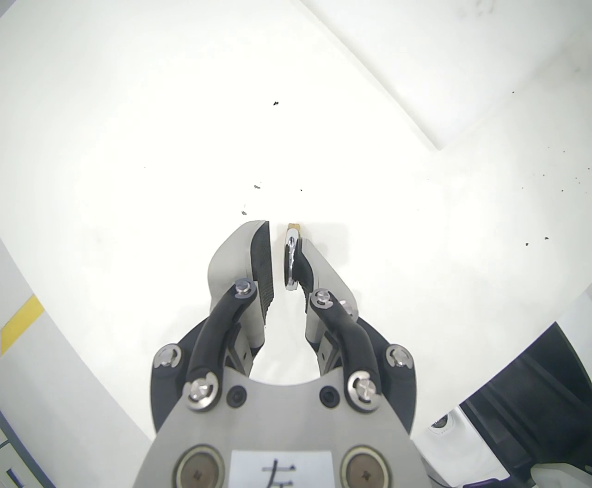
Would point <501, 400> be farther from the viewpoint than point <216, 20>? True or false? True.
Find the depth of point <206, 145>. I need it in centimetres. Approx. 17.8 cm.
I'd like the distance from the camera to point <69, 208>. I need it in centimetres. Approx. 18.6 cm.
what's the real distance point <501, 400> to point <311, 136>
I need it in centimetres. Approx. 79.3 cm.
Point <69, 208> is how far from point <206, 145>? I need it in centimetres. Approx. 13.8 cm.
